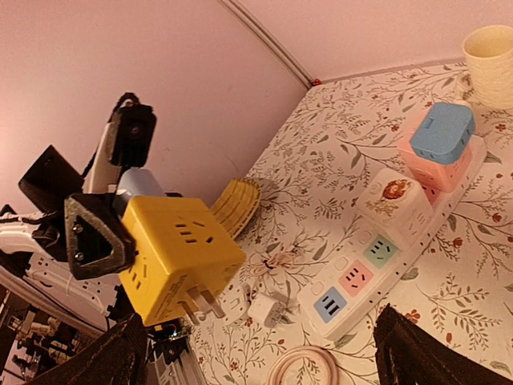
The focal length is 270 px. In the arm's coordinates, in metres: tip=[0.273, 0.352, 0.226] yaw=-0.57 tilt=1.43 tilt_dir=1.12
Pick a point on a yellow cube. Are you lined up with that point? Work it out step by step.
Yellow cube: pixel (187, 252)
Going straight down, the gripper lands at: (417, 378)
Gap right in the picture ~ -0.035 m
Gap up in the picture ~ 0.050 m
Picture right, in the arm's axes = (cos(yaw), sin(yaw)) = (cos(-0.57), sin(-0.57)) = (0.842, -0.540)
Picture up, in the arm's axes = (-sin(yaw), cos(yaw)) = (0.540, 0.842)
Move = gap right * picture right + gap up * picture up = -0.035 * (0.842, -0.540) + 0.050 * (0.540, 0.842) = (-0.002, 0.061) m
Goal = tip + move = (0.273, 0.352) + (-0.002, 0.061) = (0.271, 0.413) m
Distance to move = sqrt((-0.002)**2 + 0.061**2) = 0.061 m
Lined up (within 0.02 m)? 0.061 >= 0.02, so no
